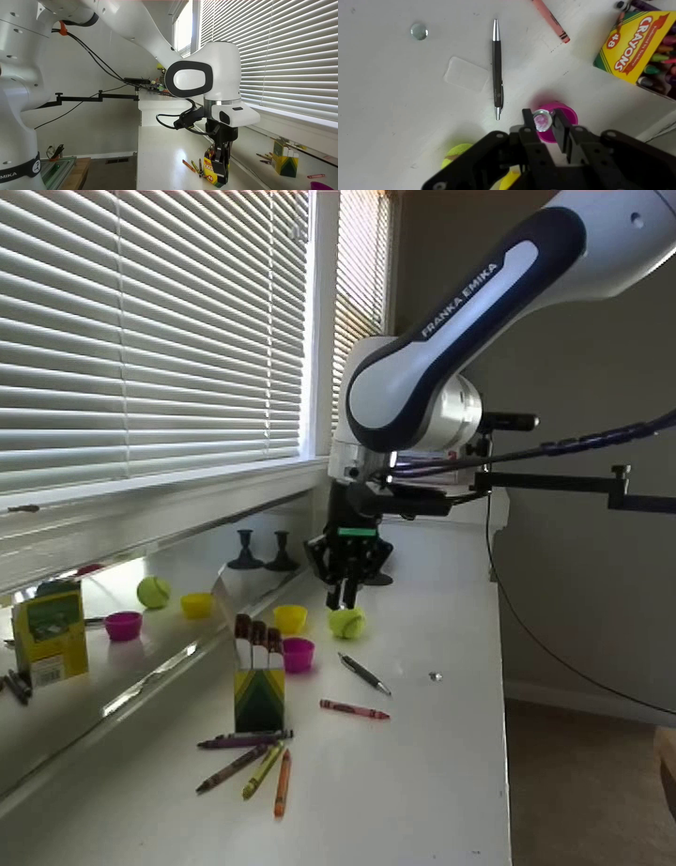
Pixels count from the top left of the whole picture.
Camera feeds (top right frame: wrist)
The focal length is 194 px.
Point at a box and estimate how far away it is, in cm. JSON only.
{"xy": [631, 51], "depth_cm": 20.7}
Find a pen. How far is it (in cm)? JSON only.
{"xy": [497, 71], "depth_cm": 25.3}
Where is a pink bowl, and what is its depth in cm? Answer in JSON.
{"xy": [571, 113], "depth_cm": 25.6}
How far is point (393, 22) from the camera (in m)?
0.23
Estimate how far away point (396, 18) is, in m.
0.22
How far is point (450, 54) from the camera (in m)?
0.25
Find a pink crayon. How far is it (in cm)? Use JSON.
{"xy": [551, 22], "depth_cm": 24.0}
